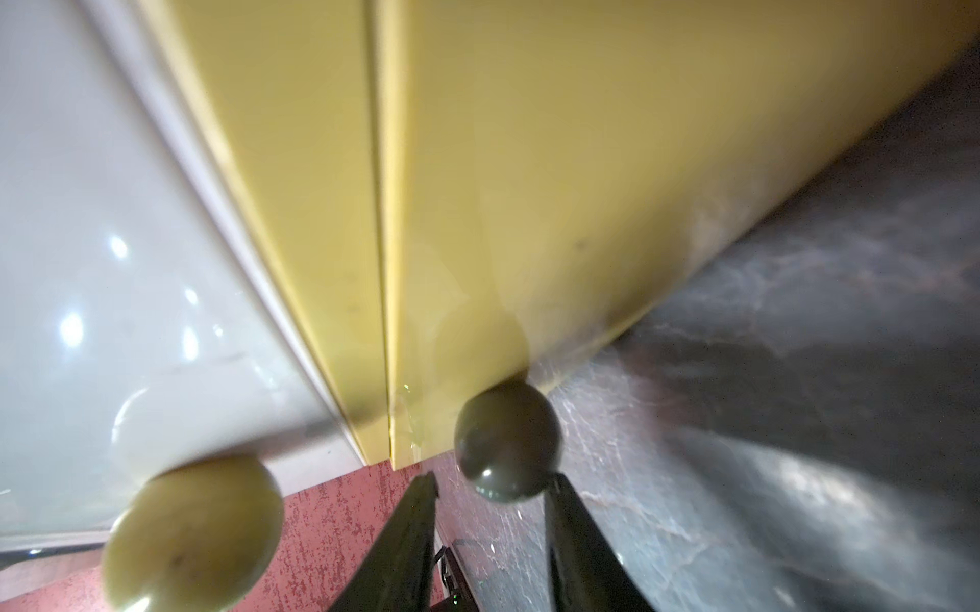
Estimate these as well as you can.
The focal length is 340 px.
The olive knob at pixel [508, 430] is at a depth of 8 centimeters.
